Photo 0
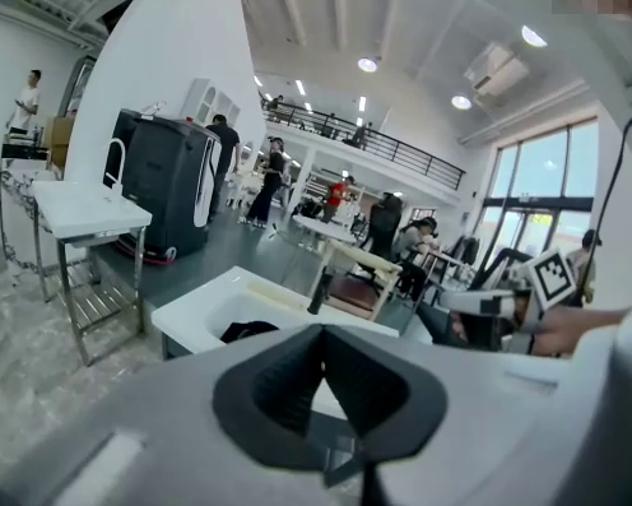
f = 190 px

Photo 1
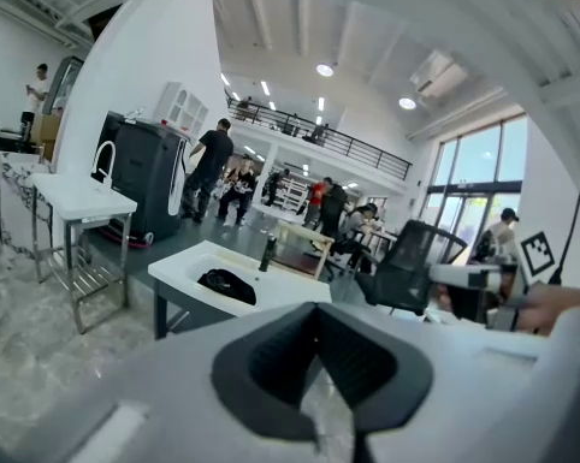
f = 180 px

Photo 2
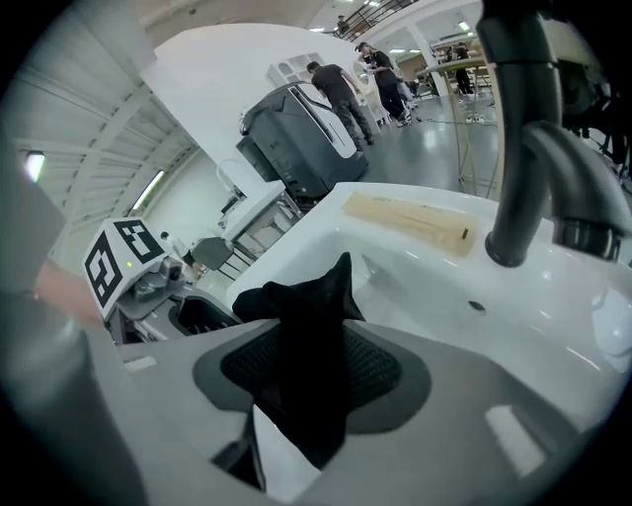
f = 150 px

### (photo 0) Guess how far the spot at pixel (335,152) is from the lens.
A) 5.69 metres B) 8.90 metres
A) 5.69 metres

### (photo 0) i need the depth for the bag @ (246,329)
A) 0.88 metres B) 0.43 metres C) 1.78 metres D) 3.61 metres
B) 0.43 metres

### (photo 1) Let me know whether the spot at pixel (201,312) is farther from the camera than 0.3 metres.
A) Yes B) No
A) Yes

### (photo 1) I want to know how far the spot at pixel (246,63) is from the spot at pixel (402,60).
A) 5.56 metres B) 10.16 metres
A) 5.56 metres

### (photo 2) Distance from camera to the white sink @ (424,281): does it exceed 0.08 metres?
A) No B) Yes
B) Yes

